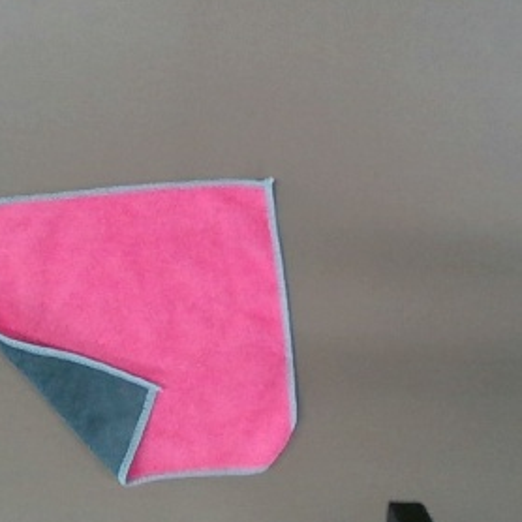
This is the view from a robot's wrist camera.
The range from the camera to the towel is 55 cm.
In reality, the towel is 22 cm wide.
